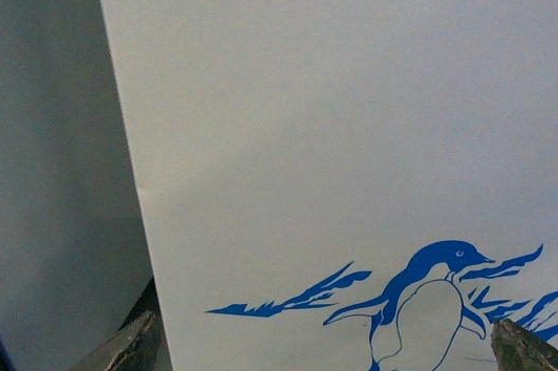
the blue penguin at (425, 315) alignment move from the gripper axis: right 2.9 in, down 3.7 in
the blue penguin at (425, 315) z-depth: 9.9 in
